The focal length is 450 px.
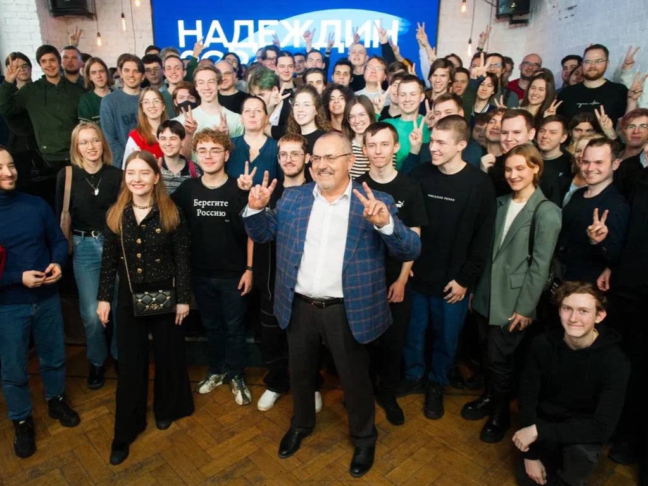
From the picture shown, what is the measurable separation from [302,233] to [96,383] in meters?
2.00

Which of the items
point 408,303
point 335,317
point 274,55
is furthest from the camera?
point 274,55

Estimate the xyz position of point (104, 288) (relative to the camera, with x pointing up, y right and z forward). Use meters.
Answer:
(-0.26, -1.23, 2.49)

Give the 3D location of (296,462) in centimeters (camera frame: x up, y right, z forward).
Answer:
(-122, -15, 252)

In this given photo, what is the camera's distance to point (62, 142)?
4.05 meters

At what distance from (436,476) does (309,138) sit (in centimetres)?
229

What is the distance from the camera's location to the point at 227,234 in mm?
2698

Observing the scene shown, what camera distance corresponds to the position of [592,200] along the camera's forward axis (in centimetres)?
263

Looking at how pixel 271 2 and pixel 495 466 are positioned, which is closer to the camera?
pixel 495 466

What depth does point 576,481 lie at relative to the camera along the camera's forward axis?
2.26 meters

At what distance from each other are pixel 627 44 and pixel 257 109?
4.29 metres

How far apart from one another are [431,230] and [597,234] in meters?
0.85

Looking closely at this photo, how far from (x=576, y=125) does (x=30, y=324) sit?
12.9 feet

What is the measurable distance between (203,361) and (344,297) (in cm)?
173

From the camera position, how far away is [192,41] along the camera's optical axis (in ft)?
25.2

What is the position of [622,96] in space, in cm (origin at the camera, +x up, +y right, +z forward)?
(139, 283, 442)

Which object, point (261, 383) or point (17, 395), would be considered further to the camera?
point (261, 383)

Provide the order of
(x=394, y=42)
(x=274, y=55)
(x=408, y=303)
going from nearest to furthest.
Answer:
(x=408, y=303) < (x=274, y=55) < (x=394, y=42)

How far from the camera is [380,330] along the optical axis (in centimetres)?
233

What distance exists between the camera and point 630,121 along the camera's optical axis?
3379 mm

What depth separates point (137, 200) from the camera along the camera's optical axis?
245cm

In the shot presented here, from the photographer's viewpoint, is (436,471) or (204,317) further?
(204,317)

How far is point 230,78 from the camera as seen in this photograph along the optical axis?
161 inches
